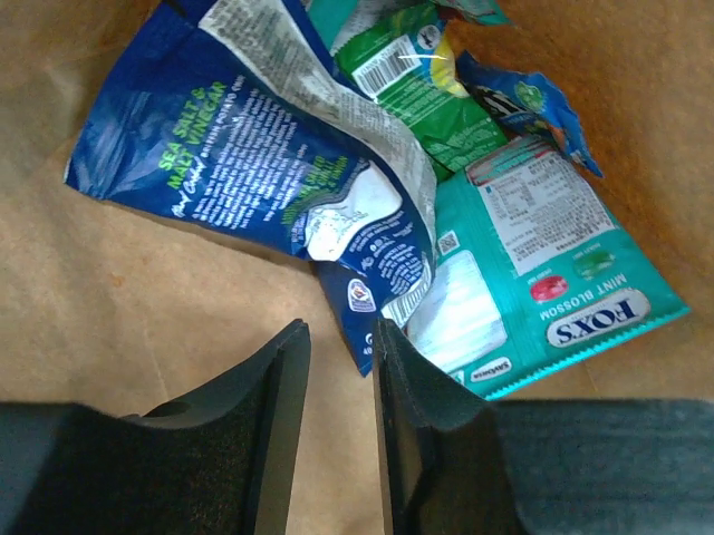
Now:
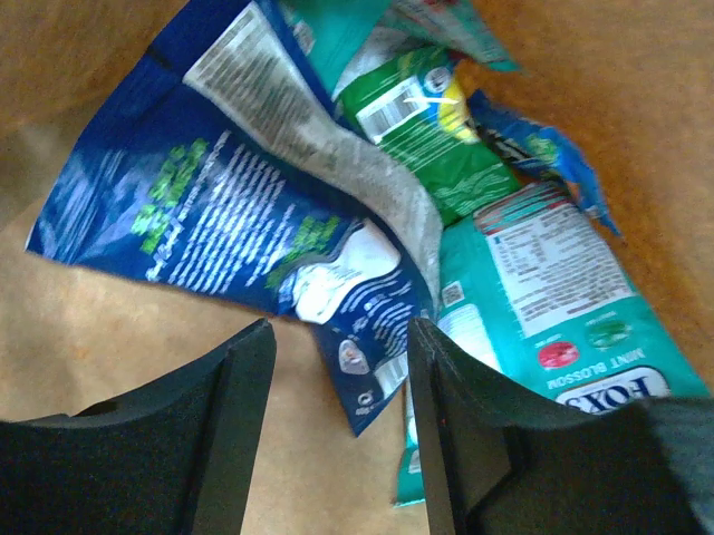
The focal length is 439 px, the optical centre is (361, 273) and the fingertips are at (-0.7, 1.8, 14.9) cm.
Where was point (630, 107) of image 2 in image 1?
[612, 49]
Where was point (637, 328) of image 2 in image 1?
[620, 256]
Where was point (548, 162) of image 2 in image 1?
[535, 109]
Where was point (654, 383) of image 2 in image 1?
[636, 304]
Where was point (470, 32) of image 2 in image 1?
out of view
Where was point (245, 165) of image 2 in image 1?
[260, 107]
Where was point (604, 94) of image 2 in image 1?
[587, 39]
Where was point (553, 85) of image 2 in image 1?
[539, 37]
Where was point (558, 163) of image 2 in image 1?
[544, 109]
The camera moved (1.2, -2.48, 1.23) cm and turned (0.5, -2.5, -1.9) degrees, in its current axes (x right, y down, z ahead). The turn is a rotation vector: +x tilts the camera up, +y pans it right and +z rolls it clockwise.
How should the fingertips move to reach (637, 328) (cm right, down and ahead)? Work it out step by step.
In image 1: (620, 256)
Lens distortion: small
Without the rotation = (620, 256) rotated by (-0.5, 2.5, 1.9) degrees = (647, 269)
Shift in y = 269 − 328 = -59 px
Pixels from centre = 269 − 273 = -4 px
Depth = (focal length × move down − pixels from centre × move ahead) ÷ shift = (439 × (-2.48) − (-4) × 1.23) ÷ (-59) = (-1088.72 − (-4.92)) ÷ (-59) = -1083.8 ÷ (-59) = 18.4 cm
Right of the camera ≈ 11.7 cm
Down from the camera ≈ 2.3 cm
Offset = (right, down, depth) − fingertips = (11.7, 2.3, 18.4) − (-0.7, 1.8, 14.9) = (12.4, 0.5, 3.5) cm
Is that point where the fingertips would close? no
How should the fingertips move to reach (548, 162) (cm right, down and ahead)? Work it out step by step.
In image 1: (535, 109)
Lens distortion: small
Without the rotation = (535, 109) rotated by (-0.5, 2.5, 1.9) degrees = (562, 117)
Shift in y = 117 − 162 = -45 px
Pixels from centre = 117 − 273 = -156 px
Depth = (focal length × move down − pixels from centre × move ahead) ÷ shift = (439 × (-2.48) − (-156) × 1.23) ÷ (-45) = (-1088.72 − (-191.88)) ÷ (-45) = -896.84 ÷ (-45) = 19.9 cm
Right of the camera = (x − centre x) × depth ÷ focal length = (548 − 361) × 19.9 ÷ 439 = 8.5 cm
Down from the camera = (y − centre y) × depth ÷ focal length = (162 − 273) × 19.9 ÷ 439 = -5.0 cm
Offset = (right, down, depth) − fingertips = (8.5, -5.0, 19.9) − (-0.7, 1.8, 14.9) = (9.2, -6.8, 5.0) cm
Is that point where the fingertips would close? no
